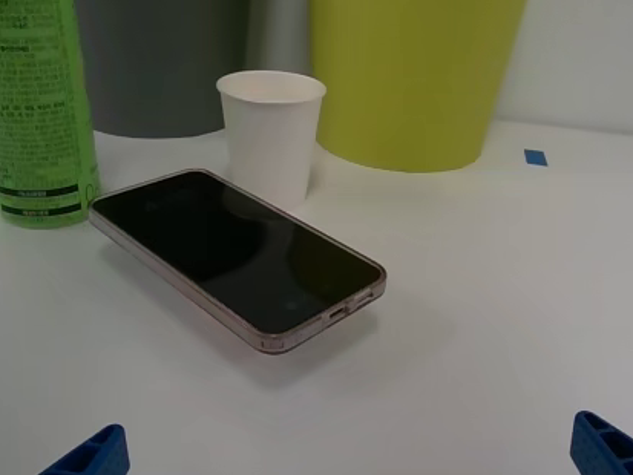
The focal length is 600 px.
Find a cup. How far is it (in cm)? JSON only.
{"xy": [270, 131], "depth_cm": 38.3}
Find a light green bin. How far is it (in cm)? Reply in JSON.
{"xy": [423, 0], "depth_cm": 42.6}
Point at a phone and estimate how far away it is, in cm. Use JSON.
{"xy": [236, 252], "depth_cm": 30.1}
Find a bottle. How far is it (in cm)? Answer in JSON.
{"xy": [32, 63], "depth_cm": 32.5}
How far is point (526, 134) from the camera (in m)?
0.617
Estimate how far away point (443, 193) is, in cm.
47.5
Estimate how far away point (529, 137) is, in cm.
60.9
